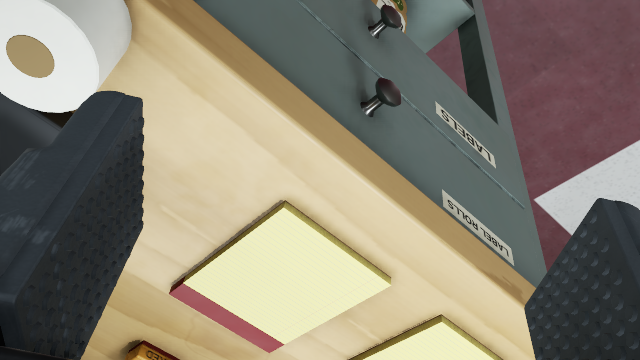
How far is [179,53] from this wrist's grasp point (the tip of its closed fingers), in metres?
0.246

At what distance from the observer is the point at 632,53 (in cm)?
124.1

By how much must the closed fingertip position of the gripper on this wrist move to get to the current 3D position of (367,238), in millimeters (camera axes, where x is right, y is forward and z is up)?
(27, 299, -36)

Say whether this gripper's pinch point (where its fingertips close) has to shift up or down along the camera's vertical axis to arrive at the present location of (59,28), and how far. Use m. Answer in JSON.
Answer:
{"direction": "up", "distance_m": 0.081}

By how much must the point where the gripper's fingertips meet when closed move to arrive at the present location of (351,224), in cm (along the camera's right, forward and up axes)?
(1.5, 29.1, -2.5)

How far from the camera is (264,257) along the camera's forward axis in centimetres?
44.4

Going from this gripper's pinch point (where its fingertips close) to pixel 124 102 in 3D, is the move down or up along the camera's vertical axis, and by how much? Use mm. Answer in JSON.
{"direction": "up", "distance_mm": 23}

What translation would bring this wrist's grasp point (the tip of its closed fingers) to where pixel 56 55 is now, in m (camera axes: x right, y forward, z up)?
(-0.141, 0.164, 0.070)

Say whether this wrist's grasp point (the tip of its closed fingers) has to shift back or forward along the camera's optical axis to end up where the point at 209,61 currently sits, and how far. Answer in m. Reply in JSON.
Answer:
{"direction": "forward", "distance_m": 0.215}

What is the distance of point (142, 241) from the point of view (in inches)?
18.10

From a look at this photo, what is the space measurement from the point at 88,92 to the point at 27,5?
5.1cm

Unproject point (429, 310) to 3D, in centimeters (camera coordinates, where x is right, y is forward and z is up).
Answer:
(9.0, 47.8, -10.7)

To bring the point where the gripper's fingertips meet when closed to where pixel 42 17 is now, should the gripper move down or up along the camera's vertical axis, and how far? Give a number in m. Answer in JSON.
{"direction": "up", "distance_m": 0.086}

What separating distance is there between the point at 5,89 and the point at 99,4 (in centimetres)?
6.9

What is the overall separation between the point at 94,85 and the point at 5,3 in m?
0.054

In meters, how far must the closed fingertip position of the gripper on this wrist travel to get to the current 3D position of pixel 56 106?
0.244

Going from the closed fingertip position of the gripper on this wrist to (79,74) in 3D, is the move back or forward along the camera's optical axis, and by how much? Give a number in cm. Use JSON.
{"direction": "forward", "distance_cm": 17.0}

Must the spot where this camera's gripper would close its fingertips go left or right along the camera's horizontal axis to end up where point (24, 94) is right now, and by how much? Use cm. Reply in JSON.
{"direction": "left", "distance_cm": 16.7}

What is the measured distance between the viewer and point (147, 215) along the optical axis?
17.30 inches

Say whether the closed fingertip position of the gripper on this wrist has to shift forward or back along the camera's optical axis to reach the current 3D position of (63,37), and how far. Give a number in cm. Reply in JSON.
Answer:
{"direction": "forward", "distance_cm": 15.7}
